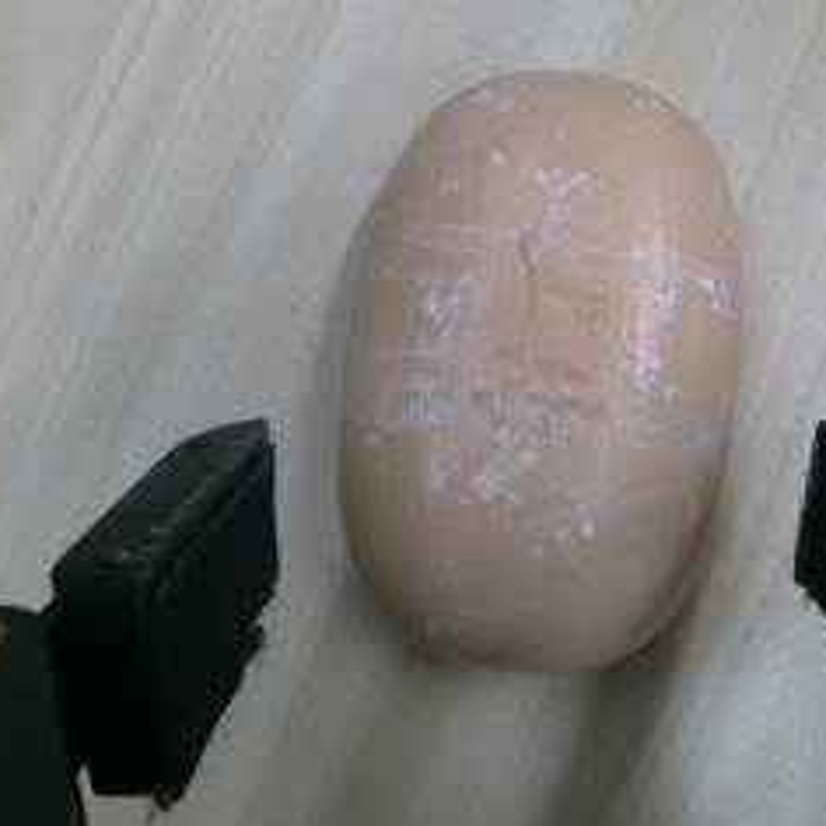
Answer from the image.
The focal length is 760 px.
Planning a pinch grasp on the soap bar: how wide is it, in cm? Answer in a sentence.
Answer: Side to side, the width of the soap bar is about 5.8cm.
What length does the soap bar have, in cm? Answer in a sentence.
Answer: The estimated length of the soap bar is 9.1cm.
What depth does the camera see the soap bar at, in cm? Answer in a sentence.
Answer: The soap bar sits 10.6cm from the camera.
